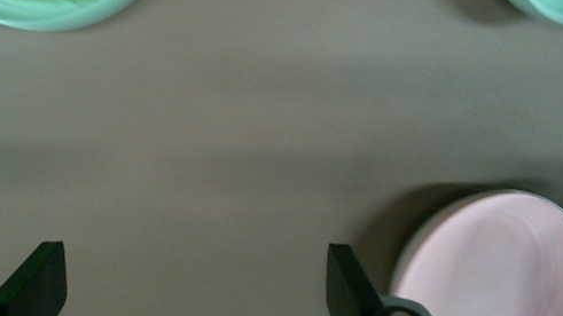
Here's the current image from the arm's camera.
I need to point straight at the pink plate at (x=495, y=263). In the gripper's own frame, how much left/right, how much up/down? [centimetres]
right by 25.4 cm, down by 10.3 cm
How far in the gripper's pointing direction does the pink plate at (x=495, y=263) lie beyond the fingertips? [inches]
8.8 in
